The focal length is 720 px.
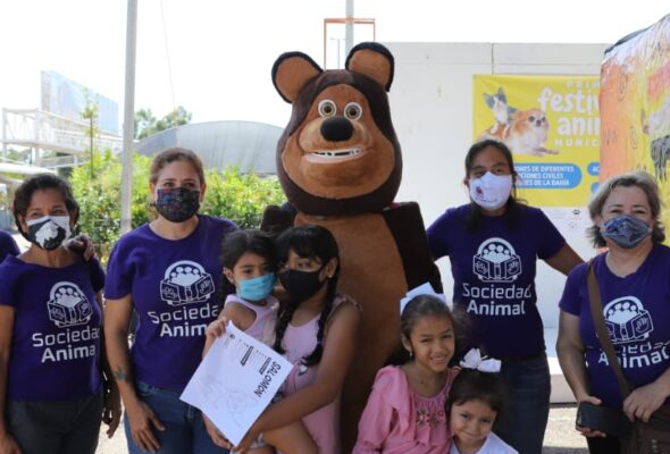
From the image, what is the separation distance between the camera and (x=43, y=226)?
2657 mm

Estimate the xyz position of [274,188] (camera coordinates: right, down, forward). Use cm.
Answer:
(-107, -68, 1279)

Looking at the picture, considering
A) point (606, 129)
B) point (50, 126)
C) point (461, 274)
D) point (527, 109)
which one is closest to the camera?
point (461, 274)

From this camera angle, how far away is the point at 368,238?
9.88ft

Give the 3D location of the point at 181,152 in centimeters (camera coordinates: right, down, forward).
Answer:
(-59, -28, 277)

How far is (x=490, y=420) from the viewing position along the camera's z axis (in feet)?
7.72

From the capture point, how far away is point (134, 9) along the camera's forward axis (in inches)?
338

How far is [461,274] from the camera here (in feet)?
10.0

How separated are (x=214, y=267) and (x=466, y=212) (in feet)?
3.73

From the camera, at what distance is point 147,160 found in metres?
14.5

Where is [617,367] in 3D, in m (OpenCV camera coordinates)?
(0.97, 0.48, 2.48)

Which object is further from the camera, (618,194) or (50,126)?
(50,126)

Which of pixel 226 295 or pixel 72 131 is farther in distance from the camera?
pixel 72 131

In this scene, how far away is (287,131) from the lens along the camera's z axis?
317cm

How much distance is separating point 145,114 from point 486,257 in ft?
218

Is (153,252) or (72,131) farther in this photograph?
(72,131)

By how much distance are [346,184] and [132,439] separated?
4.15 ft

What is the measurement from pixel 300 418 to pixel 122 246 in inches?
35.5

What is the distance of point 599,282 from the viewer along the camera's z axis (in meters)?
2.56

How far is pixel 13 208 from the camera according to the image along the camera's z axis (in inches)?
108

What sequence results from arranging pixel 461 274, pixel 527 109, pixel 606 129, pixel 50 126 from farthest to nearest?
pixel 50 126
pixel 527 109
pixel 606 129
pixel 461 274

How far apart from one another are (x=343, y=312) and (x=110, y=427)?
1.25 metres

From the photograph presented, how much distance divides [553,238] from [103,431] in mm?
4119
